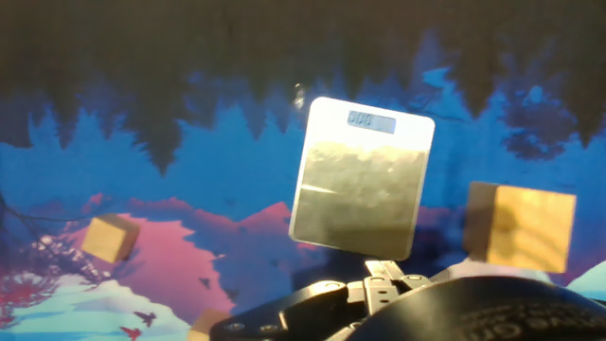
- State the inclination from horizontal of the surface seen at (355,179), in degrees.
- ~1°.
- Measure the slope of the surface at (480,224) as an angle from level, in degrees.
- ~88°.
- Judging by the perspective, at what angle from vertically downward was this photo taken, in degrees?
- ~3°.
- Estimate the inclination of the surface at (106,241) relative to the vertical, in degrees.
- ~85°.
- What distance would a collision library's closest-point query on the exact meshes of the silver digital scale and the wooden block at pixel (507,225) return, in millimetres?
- ~41 mm.
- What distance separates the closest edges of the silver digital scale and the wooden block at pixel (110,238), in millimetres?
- ~132 mm.
